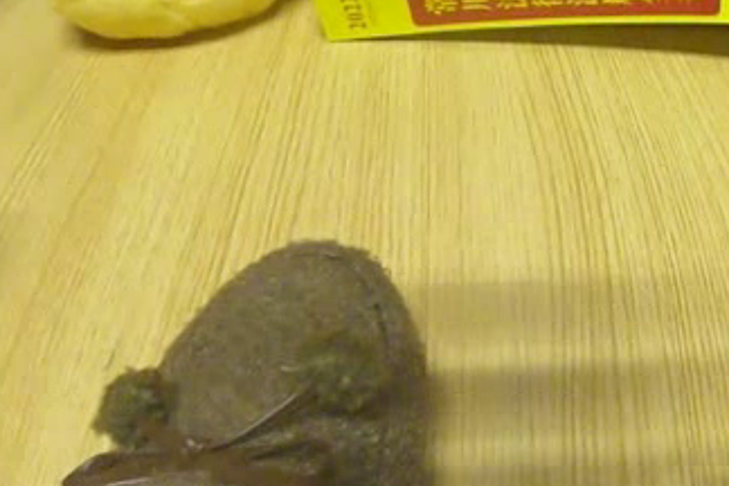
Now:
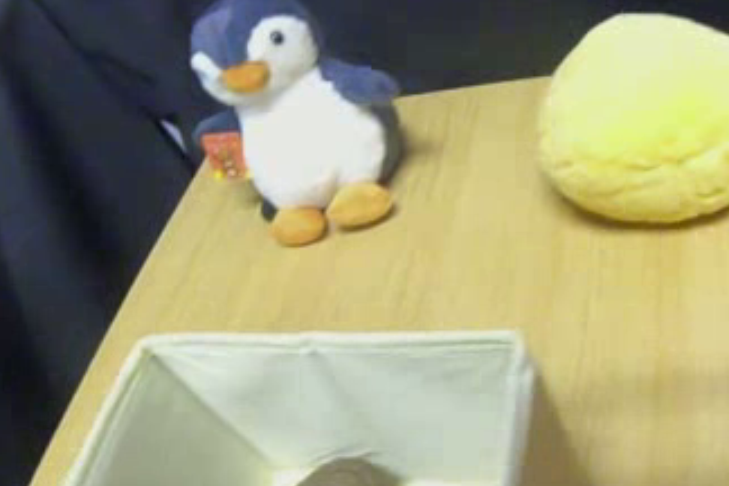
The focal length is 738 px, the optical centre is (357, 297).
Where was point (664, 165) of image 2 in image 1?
out of view
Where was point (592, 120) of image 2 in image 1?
out of view
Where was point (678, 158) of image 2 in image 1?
out of view
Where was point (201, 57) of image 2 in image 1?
out of view
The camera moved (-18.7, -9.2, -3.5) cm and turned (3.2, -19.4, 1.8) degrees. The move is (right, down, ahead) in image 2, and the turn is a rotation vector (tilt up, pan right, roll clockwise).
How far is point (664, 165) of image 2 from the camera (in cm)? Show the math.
Match in image 1: out of view, so can't triangulate
Depth: about 41.3 cm
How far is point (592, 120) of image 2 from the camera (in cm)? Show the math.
Match in image 1: out of view, so can't triangulate
Depth: about 42.4 cm
